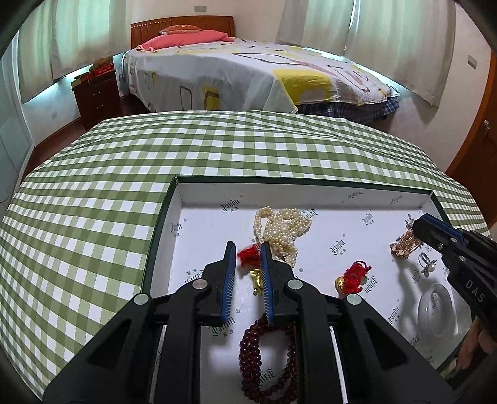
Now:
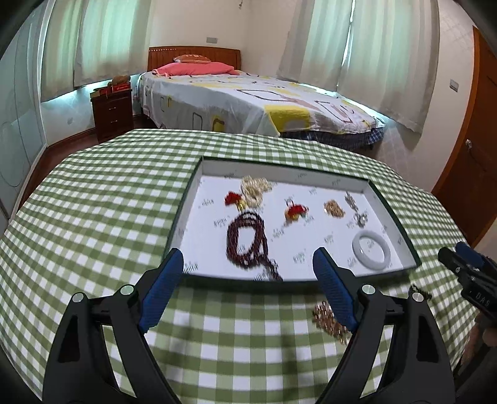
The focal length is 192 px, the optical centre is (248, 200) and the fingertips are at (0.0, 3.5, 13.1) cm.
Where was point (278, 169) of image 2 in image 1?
[314, 188]
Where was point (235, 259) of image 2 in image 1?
[256, 397]
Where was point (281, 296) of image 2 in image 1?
out of view
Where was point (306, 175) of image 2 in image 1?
[358, 194]
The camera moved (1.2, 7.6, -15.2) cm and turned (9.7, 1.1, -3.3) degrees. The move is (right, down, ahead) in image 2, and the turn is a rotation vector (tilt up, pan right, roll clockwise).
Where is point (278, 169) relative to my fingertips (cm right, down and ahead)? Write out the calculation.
Same point in image 1: (314, 188)
Lens distortion: small
With the camera's turn undone = (314, 188) rotated by (-9.7, -1.1, 3.3) degrees = (310, 224)
Shift in y = 224 - 169 = 55 px
Pixels from centre = 224 - 200 = 24 px
Depth = (focal length * move down - pixels from centre * move ahead) / shift = (192 * 7.6 - 24 * (-15.2)) / 55 = (1459.2 - (-364.8)) / 55 = 1824 / 55 = 33.2 cm
Right of the camera: about 5.2 cm
Down from the camera: about -5.5 cm
Offset = (right, down, depth) - fingertips = (5.2, -5.5, 33.2) - (0.0, 3.5, 13.1) = (5.2, -9.0, 20.1) cm
Is that point where the fingertips would close? no
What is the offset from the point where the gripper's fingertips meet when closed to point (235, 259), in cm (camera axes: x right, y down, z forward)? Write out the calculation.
Same point in image 1: (256, 397)
Lens distortion: too large to triangulate
Estimated depth: about 20.1 cm
Right of the camera: about -1.5 cm
Down from the camera: about 6.4 cm
Offset = (right, down, depth) - fingertips = (-1.5, 6.4, 20.1) - (0.0, 3.5, 13.1) = (-1.5, 2.9, 7.0) cm
Is that point where the fingertips would close? no
